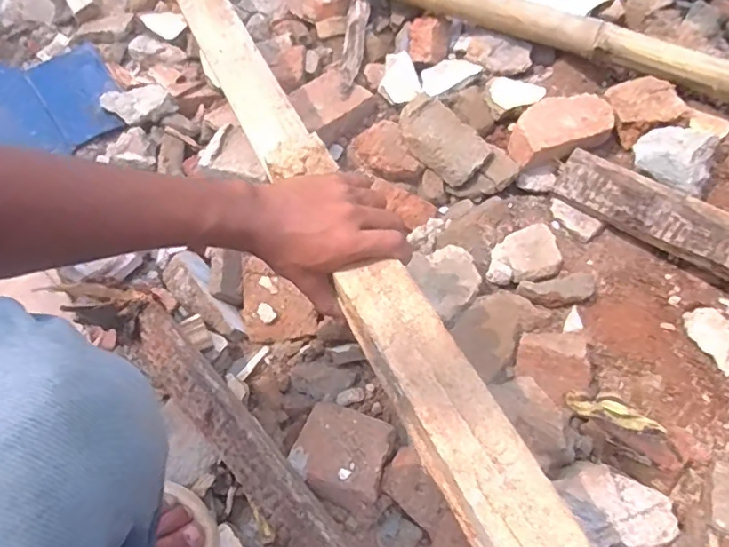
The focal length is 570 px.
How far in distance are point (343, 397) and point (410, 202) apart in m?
0.255

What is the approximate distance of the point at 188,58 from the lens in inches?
32.55

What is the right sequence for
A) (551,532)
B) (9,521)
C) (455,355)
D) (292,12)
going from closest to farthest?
(9,521) → (551,532) → (455,355) → (292,12)

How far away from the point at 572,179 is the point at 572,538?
0.459 m

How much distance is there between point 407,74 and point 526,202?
0.839 feet

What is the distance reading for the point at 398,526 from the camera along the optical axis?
57.4 cm

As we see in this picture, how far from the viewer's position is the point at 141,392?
8.75 inches

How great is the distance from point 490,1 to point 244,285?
507 mm

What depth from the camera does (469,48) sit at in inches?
31.97

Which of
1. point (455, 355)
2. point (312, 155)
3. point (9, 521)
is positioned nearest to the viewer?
point (9, 521)

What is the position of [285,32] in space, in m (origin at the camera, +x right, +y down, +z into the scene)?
(-0.117, -0.357, 0.840)

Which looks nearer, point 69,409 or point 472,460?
point 69,409

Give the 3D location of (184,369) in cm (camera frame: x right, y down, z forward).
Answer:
(-17.7, 9.5, 55.8)

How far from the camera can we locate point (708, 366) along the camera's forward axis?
63.7cm

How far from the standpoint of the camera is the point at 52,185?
0.356 meters

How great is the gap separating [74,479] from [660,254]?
69.2cm

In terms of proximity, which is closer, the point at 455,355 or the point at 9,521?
the point at 9,521

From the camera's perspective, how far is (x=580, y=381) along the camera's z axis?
62.1cm

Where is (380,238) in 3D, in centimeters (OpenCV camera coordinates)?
(1.2, -2.8, 44.9)

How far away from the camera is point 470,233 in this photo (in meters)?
0.693

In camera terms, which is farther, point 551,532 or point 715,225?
point 715,225

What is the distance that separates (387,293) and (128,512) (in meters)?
0.281

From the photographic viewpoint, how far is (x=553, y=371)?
2.057 ft
